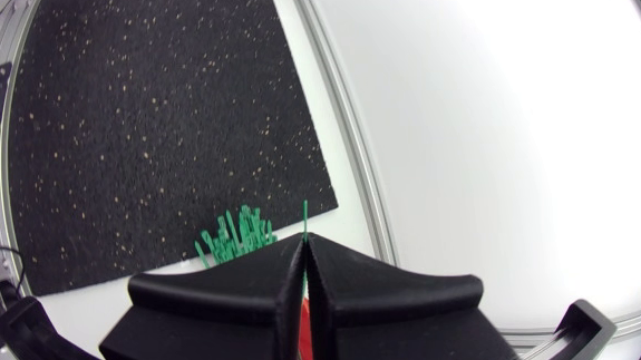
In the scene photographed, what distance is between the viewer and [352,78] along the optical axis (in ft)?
1.870

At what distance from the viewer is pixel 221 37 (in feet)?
1.357

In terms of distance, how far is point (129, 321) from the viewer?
0.098 ft

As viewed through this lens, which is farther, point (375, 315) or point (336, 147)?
point (336, 147)

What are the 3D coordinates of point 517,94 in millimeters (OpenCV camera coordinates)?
(330, -137, 308)

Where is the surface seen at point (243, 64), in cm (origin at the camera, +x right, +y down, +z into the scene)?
(-14.7, -22.3, 43.6)

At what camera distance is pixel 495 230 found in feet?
1.278

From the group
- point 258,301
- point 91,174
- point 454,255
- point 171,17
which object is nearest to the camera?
point 258,301

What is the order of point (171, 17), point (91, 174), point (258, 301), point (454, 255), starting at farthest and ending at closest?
1. point (454, 255)
2. point (171, 17)
3. point (91, 174)
4. point (258, 301)

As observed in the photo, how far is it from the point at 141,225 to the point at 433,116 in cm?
53.0

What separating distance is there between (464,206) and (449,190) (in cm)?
4.5

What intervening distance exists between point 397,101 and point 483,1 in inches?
11.20

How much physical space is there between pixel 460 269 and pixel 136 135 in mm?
645

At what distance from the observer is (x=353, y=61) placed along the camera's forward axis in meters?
0.554

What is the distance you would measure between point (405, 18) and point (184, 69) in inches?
17.29

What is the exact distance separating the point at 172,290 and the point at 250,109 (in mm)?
432

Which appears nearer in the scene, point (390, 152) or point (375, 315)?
point (375, 315)

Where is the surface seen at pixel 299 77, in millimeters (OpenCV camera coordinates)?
(-46, -228, 530)

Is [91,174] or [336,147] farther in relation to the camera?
[336,147]

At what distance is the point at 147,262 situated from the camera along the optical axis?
28.2 cm

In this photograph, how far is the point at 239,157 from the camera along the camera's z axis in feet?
1.318

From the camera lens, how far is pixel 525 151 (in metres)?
0.322

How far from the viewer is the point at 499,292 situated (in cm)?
38.6
